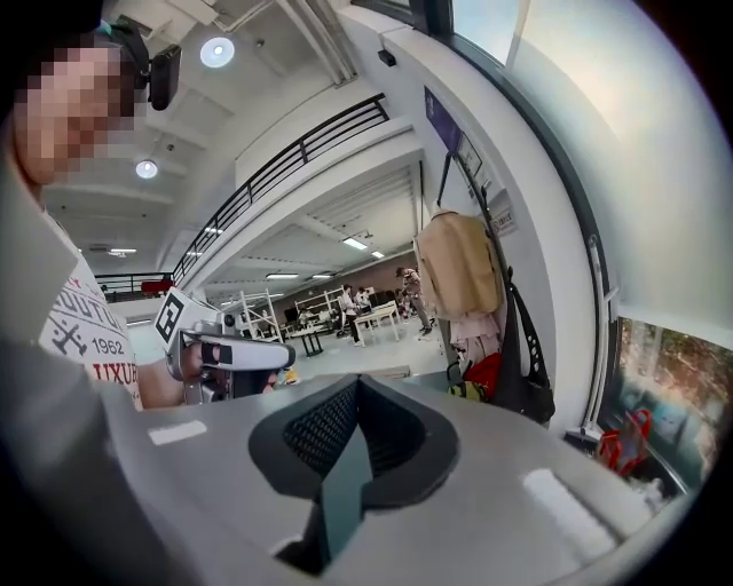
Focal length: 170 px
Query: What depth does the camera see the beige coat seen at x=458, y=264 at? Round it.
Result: 112 cm
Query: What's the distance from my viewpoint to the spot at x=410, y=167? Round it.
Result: 221 cm
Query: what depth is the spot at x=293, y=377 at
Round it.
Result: 303 cm
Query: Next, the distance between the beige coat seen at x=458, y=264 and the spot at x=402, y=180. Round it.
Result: 221 cm
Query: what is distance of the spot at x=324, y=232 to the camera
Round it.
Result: 349 cm
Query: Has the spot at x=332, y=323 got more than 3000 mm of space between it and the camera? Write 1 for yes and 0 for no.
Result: 1
